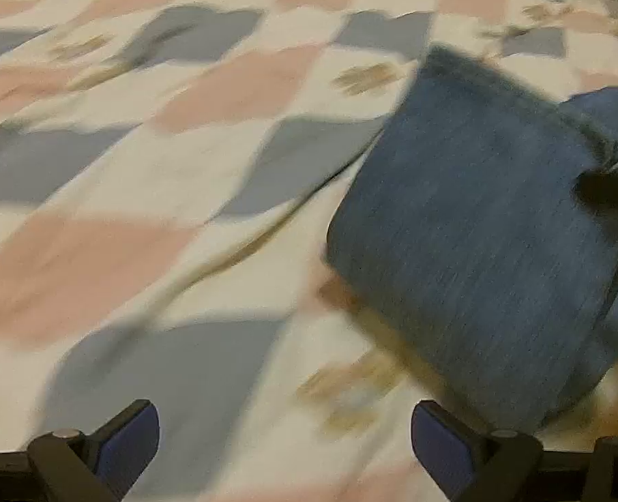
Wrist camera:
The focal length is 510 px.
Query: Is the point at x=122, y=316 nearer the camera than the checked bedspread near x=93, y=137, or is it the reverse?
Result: the point at x=122, y=316
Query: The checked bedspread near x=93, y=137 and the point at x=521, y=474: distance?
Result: 42.6 cm
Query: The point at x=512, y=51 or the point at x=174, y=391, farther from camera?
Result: the point at x=512, y=51
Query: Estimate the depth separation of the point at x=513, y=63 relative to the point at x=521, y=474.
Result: 52.4 cm
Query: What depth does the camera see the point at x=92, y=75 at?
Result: 46.5 cm
